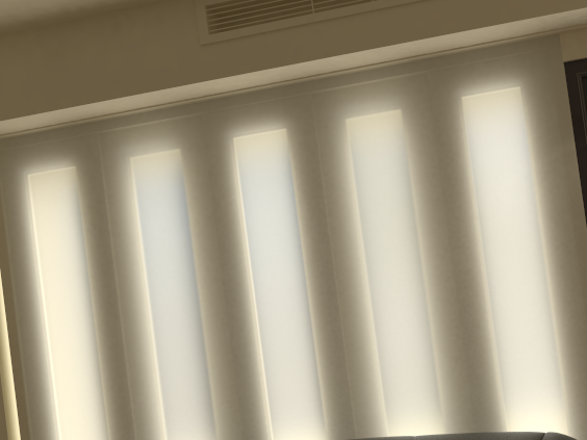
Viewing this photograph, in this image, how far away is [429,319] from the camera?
416cm

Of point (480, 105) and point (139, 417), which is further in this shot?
point (139, 417)

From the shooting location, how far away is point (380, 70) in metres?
4.32

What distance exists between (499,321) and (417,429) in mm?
615

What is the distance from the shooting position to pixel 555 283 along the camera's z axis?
403cm

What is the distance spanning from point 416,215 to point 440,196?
5.6 inches

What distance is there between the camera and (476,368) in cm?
409

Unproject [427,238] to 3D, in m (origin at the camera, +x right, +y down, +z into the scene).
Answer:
(0.61, 0.09, 4.20)

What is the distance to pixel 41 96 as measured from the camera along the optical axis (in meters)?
4.47

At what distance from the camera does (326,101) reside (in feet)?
14.4

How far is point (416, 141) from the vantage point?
13.9ft

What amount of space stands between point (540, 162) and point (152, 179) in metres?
1.86

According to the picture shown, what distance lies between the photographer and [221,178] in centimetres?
449

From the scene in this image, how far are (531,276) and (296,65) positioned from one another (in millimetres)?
1404

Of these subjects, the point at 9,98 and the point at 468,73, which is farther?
the point at 9,98

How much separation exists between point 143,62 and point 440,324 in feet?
5.93

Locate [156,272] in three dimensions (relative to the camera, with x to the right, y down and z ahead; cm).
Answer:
(-67, 26, 455)

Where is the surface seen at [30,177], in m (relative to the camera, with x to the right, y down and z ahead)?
(-1.32, -0.21, 4.77)

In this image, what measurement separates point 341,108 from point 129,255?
4.15ft

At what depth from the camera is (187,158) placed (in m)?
4.55

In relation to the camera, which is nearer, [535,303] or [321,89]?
[535,303]
